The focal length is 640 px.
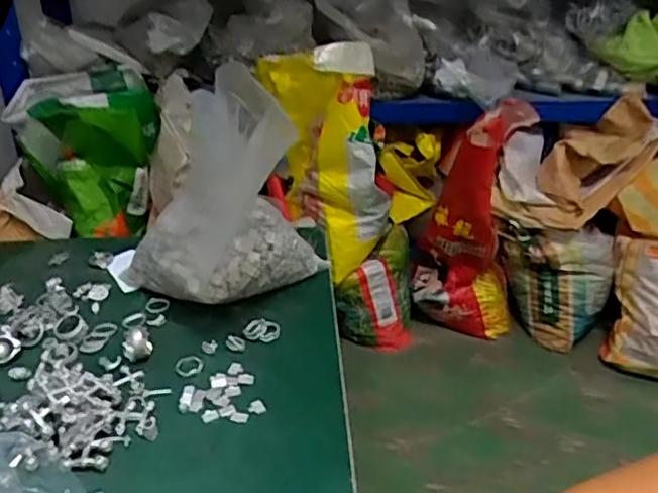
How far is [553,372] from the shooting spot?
1.602m

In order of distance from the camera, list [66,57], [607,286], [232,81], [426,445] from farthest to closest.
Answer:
[607,286], [66,57], [426,445], [232,81]

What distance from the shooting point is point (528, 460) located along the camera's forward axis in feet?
4.550

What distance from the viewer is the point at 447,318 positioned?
5.763 ft

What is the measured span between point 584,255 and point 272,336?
52.85 inches

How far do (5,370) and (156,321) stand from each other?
0.128 metres

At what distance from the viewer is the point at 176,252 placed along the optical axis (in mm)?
567

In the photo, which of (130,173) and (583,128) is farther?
(583,128)

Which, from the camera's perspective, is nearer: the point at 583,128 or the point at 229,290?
the point at 229,290

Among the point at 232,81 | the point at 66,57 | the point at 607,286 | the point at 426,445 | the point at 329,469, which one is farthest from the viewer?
the point at 607,286

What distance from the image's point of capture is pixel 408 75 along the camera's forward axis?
1609mm

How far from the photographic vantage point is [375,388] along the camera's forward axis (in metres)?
1.502

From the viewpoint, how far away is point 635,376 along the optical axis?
1.615 meters

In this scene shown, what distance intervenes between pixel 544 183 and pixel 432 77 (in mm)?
406

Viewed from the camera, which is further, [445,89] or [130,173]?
[445,89]

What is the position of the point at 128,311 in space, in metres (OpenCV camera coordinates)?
(-0.188, 0.061, 0.601)

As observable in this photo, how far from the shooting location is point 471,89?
1.657 m

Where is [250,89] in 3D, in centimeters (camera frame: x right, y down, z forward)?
(-6.4, -12.8, 52.3)

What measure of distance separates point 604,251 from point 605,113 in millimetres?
377

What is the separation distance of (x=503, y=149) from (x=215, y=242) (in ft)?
4.197

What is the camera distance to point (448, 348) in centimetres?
171.2

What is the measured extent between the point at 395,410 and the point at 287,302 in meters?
0.934

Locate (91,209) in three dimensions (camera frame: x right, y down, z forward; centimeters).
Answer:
(-54.7, -8.5, 147.3)
